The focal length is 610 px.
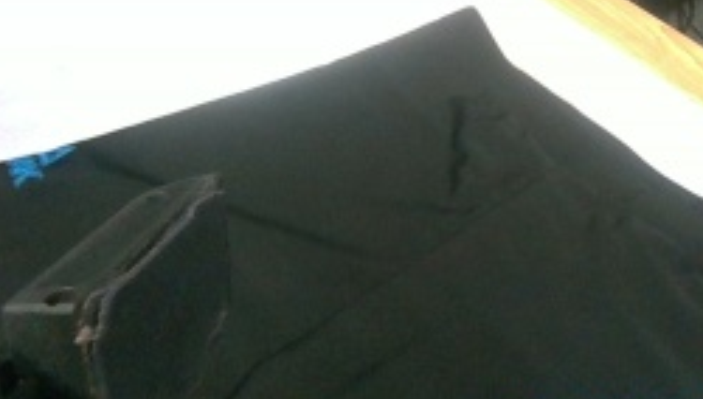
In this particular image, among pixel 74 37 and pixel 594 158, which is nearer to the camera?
pixel 594 158

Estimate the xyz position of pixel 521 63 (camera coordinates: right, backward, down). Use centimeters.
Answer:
(11.4, -39.6, -9.1)

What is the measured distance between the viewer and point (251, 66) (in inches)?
15.09

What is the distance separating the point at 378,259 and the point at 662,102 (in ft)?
0.759

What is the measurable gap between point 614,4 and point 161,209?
0.498m

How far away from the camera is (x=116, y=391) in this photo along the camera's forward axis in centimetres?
6.9

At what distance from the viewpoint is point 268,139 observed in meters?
0.336

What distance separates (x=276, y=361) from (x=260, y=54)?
21.4cm

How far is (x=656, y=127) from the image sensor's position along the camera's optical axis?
360 mm

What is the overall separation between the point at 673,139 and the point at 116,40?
35.1 centimetres

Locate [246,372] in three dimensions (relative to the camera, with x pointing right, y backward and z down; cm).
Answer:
(-4.0, -24.4, 6.7)

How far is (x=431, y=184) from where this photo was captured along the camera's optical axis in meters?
0.313

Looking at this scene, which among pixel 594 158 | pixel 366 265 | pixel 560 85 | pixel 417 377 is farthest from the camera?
pixel 560 85

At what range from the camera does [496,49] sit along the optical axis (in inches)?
14.85

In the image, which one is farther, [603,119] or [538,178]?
[603,119]

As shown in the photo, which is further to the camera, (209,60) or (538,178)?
(209,60)

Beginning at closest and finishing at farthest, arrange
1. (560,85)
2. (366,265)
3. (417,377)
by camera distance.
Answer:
(417,377), (366,265), (560,85)

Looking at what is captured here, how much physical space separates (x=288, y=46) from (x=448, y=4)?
0.126 metres

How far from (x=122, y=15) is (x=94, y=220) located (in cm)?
18.0

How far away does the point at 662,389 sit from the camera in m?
0.241

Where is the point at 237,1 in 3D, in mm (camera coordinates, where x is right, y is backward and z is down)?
(-78, -430, -138)

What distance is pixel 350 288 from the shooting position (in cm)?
27.0

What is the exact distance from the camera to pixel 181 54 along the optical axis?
387 millimetres
